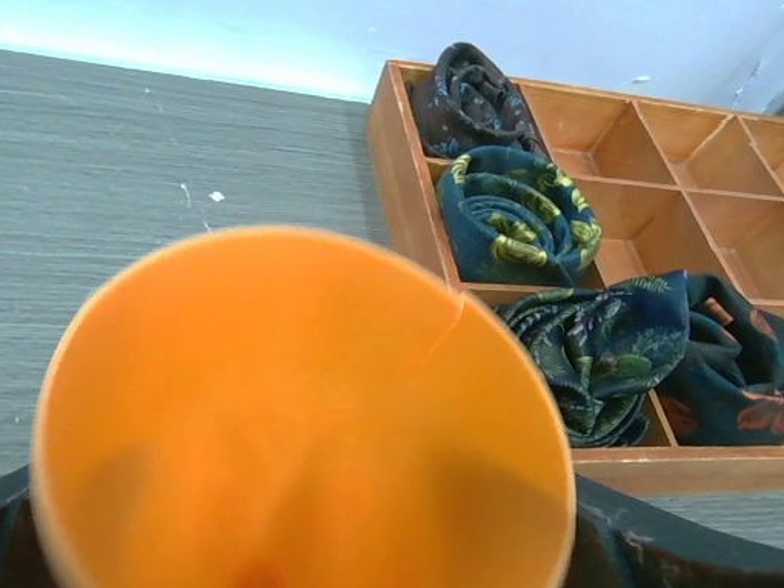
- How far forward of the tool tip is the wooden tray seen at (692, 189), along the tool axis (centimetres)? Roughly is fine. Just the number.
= 23
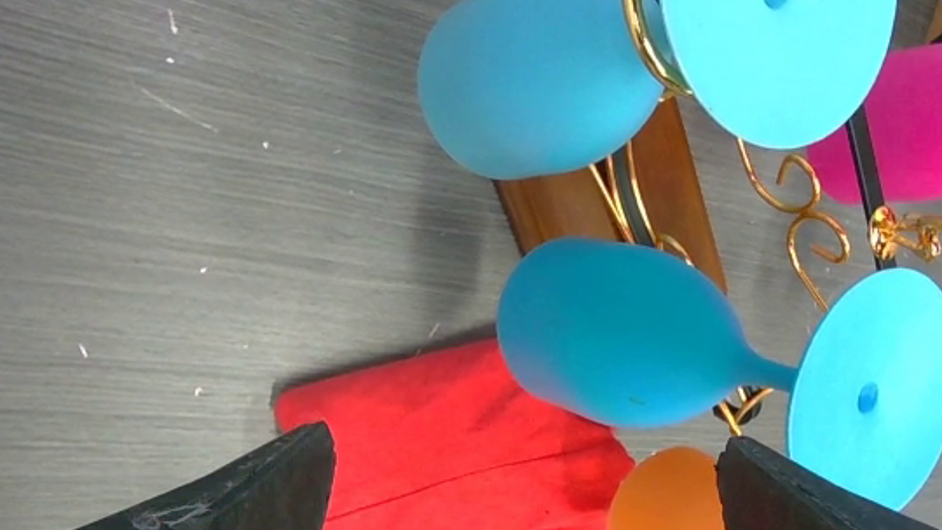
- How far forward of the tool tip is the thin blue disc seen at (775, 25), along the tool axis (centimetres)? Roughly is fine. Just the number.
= 9
